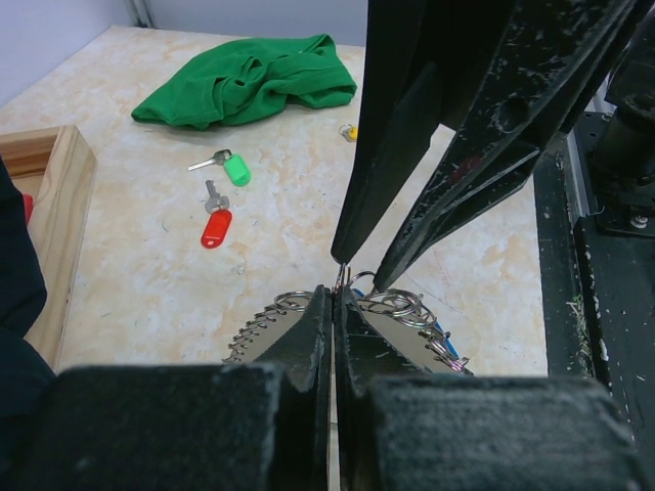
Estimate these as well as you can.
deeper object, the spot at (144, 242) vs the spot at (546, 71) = The spot at (144, 242)
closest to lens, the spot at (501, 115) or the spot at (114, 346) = The spot at (501, 115)
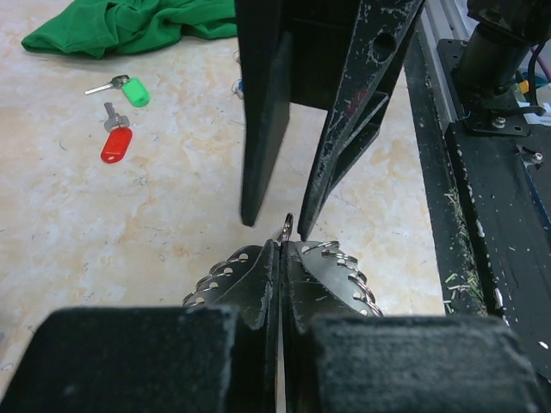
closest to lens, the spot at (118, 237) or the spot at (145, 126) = The spot at (118, 237)
